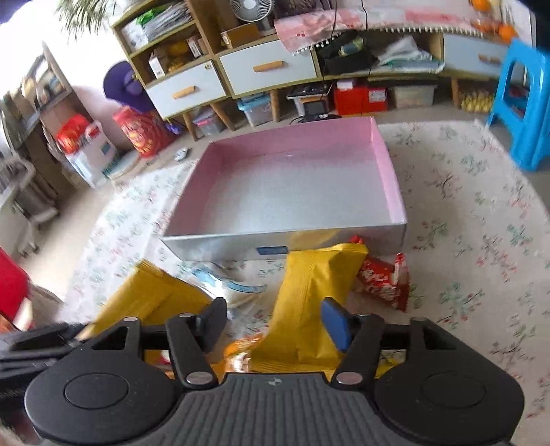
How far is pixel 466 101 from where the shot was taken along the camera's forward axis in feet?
2.648

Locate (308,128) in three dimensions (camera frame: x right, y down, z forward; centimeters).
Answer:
(4.6, -16.3, 33.5)

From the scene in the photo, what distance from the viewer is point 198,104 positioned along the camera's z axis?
1002 mm

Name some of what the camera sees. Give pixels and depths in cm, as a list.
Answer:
- red packet [385,281]: 19.1 cm
- pink box [295,192]: 31.9 cm

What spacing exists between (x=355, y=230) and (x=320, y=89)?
960 millimetres

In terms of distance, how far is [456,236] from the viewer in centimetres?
21.9

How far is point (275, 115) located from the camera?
1073mm

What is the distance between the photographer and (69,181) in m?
1.494

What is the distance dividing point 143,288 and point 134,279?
1.1cm

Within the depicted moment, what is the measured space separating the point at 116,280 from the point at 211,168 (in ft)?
0.745

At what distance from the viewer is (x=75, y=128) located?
110.1 centimetres

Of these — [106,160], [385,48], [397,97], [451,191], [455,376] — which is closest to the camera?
[455,376]

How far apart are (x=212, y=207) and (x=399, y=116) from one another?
0.957m

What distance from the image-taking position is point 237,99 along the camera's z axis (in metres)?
1.066

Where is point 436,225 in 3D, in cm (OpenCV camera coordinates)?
(17.1, -1.8, 23.4)

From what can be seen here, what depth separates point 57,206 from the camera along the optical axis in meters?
1.564

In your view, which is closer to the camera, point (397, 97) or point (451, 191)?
point (451, 191)

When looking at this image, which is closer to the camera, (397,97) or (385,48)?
(385,48)
